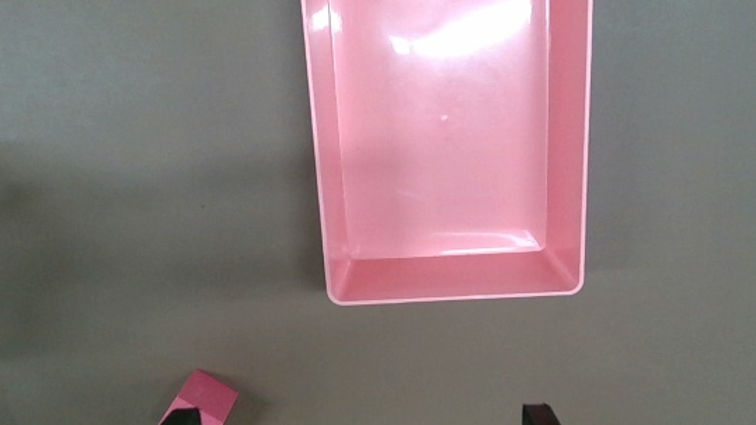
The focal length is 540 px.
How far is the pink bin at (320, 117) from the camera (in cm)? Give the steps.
True span ~ 24.2 cm
Opposite edges: (312, 123), (588, 107)
Span in pixels = sqrt((588 - 312)**2 + (123 - 107)**2) = 276 px
Depth = focal length * true span / span in pixels = 540 * 24.2 / 276 = 47.3 cm
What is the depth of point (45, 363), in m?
0.648
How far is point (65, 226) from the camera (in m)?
0.601
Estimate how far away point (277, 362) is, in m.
0.642
